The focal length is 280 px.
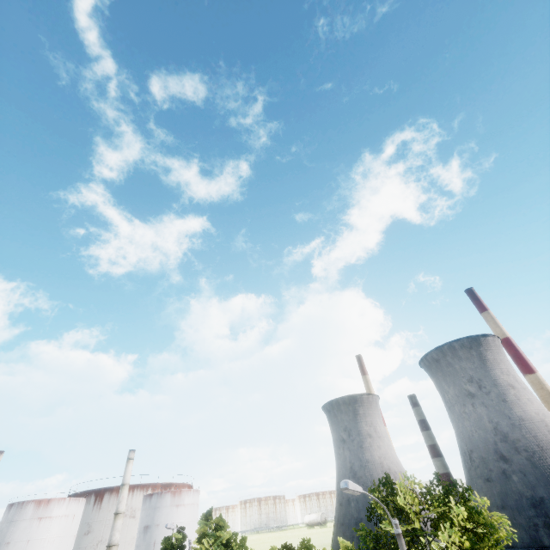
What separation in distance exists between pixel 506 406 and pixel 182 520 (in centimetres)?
8203

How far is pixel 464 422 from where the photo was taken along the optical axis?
2928 inches

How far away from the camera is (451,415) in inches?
3130

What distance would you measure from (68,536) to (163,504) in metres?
17.1

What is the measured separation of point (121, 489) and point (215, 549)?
150 ft

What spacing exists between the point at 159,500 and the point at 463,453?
77296mm

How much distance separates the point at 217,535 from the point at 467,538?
89.1 ft

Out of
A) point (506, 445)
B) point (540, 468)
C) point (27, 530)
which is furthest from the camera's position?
point (506, 445)

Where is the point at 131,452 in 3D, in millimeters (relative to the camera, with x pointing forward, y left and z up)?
(63875, 33235, -41219)

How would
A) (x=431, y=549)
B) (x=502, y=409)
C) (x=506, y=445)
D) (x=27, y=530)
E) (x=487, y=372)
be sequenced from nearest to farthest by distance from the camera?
(x=431, y=549), (x=27, y=530), (x=506, y=445), (x=502, y=409), (x=487, y=372)

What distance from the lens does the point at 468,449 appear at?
71438mm

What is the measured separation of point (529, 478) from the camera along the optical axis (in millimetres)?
58875

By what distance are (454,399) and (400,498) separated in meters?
81.3

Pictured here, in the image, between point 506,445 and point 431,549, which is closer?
point 431,549

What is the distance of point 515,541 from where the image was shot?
54.9 metres

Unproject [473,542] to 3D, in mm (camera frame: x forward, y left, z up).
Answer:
(12281, -8885, -11955)

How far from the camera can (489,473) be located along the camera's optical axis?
212 ft

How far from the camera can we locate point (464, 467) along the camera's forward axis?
73000mm

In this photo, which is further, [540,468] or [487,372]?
[487,372]

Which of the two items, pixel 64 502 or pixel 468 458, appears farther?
pixel 468 458

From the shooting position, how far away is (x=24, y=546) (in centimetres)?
4766

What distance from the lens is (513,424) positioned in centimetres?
6644

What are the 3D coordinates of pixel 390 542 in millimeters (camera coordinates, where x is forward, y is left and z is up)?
(15883, -6676, -15461)
